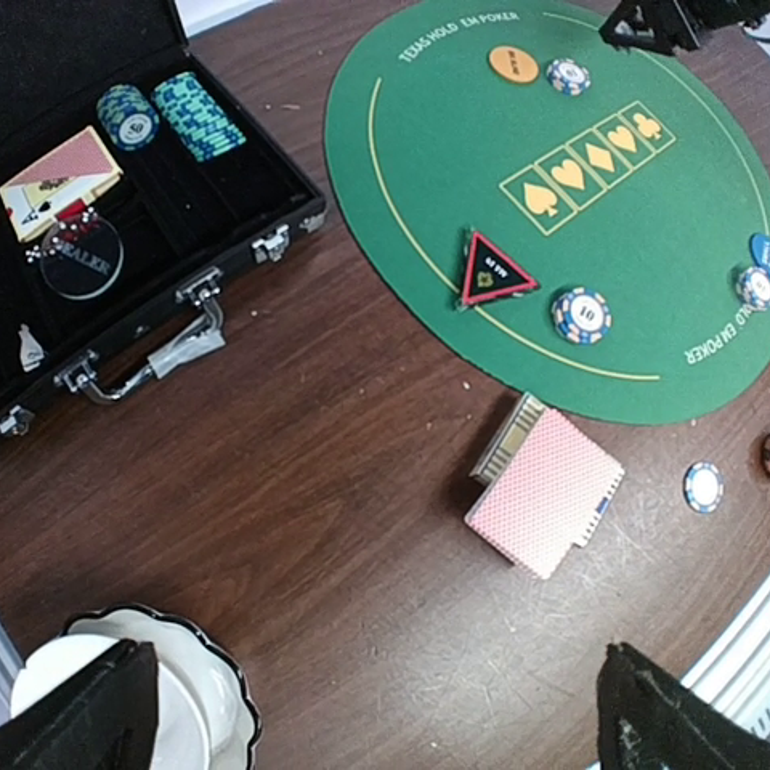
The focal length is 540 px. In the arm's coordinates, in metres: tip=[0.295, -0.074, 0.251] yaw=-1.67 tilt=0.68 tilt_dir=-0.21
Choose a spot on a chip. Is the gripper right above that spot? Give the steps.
Chip: pixel (705, 482)
Spot straight below the gripper: (340, 579)
Offset right in the image ≈ 0.283 m
Offset up in the image ≈ 0.056 m
Image right, in the arm's axes = (cos(yaw), sin(yaw)) = (cos(-1.67), sin(-1.67)) = (-0.099, -0.995)
Image up, in the arm's axes = (-sin(yaw), cos(yaw)) = (0.995, -0.099)
Move = offset right × image right + offset up × image up = 0.283 × (-0.099, -0.995) + 0.056 × (0.995, -0.099) = (0.028, -0.287) m
New position = tip + move = (0.295, -0.074) + (0.028, -0.287) = (0.323, -0.361) m
Length of the move = √(0.028² + (-0.287)²) = 0.288 m
Lined up (within 0.02 m)? 0.288 ≥ 0.02, so no
